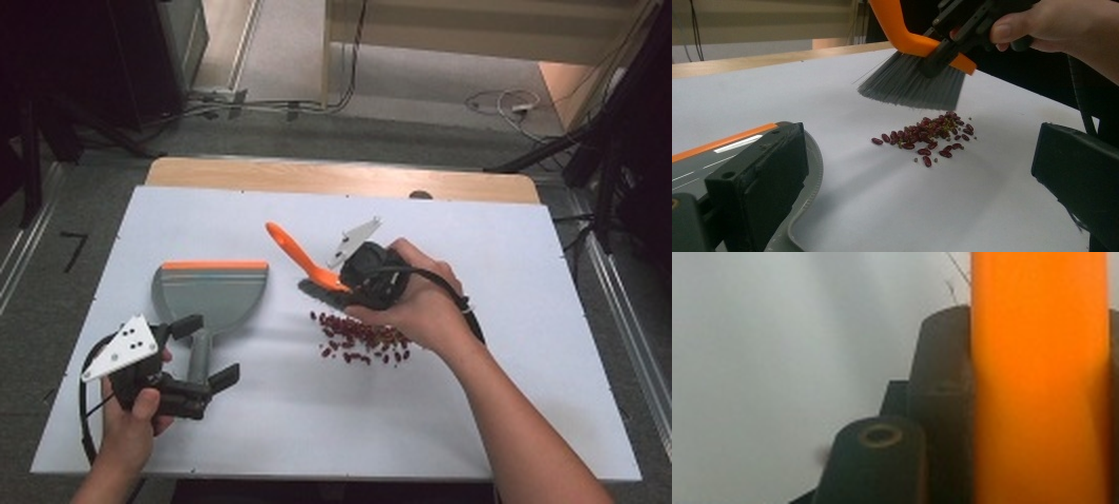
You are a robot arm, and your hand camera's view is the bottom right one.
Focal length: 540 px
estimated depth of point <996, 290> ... 6.9 centimeters
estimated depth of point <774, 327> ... 21.2 centimeters
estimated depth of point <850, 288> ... 21.3 centimeters
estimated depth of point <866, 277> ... 21.4 centimeters
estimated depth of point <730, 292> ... 21.5 centimeters
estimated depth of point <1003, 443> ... 7.0 centimeters
